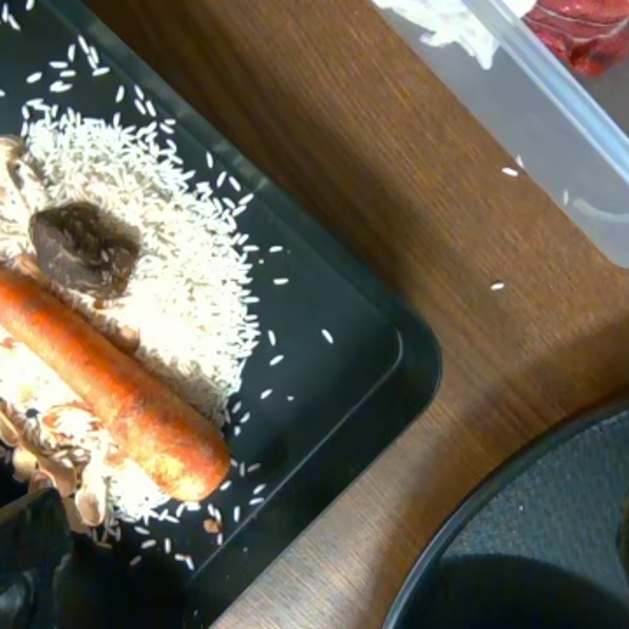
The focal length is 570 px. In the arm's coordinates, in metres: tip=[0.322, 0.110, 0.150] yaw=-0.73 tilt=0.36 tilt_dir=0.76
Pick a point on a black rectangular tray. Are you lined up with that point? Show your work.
Black rectangular tray: pixel (353, 385)
Where the gripper would land: (337, 359)
Gap right in the image ≈ 0.007 m
Gap up in the image ≈ -0.011 m
Image right, in the arm's axes = (cos(yaw), sin(yaw)) = (cos(-0.73), sin(-0.73)) = (0.745, -0.667)
Image up, in the arm's axes = (-sin(yaw), cos(yaw)) = (0.667, 0.745)
Move = gap right · image right + gap up · image up = 0.007 · (0.745, -0.667) + (-0.011) · (0.667, 0.745) = (-0.002, -0.013) m
New position = tip + move = (0.322, 0.110) + (-0.002, -0.013) = (0.320, 0.097) m
Distance to move = √((-0.002)² + (-0.013)²) = 0.013 m
Lined up (within 0.02 m)? 0.013 < 0.02, so yes
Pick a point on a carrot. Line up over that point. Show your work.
Carrot: pixel (166, 437)
Where the gripper would land: (337, 359)
Gap right in the image ≈ -0.067 m
Gap up in the image ≈ -0.026 m
Image right, in the arm's axes = (cos(yaw), sin(yaw)) = (cos(-0.73), sin(-0.73)) = (0.745, -0.667)
Image up, in the arm's axes = (-sin(yaw), cos(yaw)) = (0.667, 0.745)
Move = gap right · image right + gap up · image up = -0.067 · (0.745, -0.667) + (-0.026) · (0.667, 0.745) = (-0.067, 0.025) m
New position = tip + move = (0.322, 0.110) + (-0.067, 0.025) = (0.255, 0.135) m
Distance to move = √((-0.067)² + 0.025²) = 0.072 m
Already lined up (within 0.02 m)? 0.072 ≥ 0.02, so no
